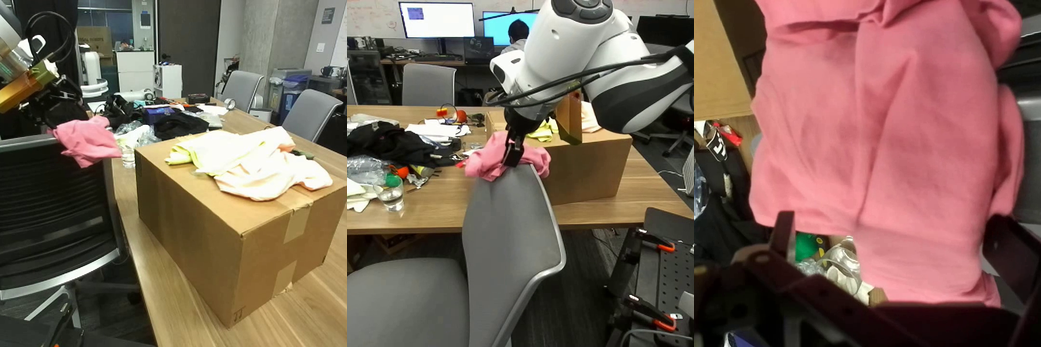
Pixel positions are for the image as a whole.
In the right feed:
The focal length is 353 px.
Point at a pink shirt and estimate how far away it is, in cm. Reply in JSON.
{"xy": [890, 135], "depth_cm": 13.9}
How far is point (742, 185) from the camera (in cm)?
82.1
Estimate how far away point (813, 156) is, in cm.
16.2
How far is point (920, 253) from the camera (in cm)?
15.5
